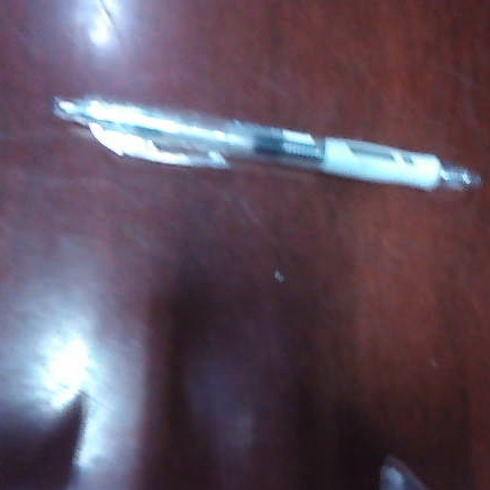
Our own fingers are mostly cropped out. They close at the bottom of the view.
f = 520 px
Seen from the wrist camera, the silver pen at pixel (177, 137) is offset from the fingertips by 1.0 cm left.
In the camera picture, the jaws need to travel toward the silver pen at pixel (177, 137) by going up.
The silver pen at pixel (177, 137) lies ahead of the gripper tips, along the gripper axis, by 10.6 cm.
